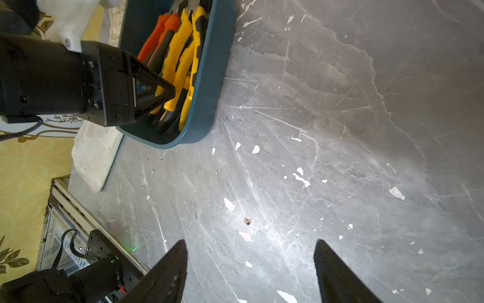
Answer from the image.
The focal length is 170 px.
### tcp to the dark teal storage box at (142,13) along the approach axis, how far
26.1 centimeters

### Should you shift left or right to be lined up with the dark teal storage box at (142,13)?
left

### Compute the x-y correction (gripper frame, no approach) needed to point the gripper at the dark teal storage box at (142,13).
16.5 centimeters to the left, 15.0 centimeters up

